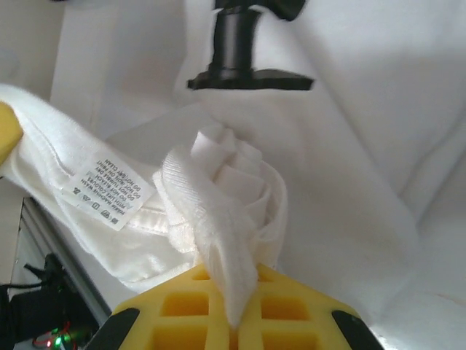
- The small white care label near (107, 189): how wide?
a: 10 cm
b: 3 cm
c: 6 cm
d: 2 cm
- b
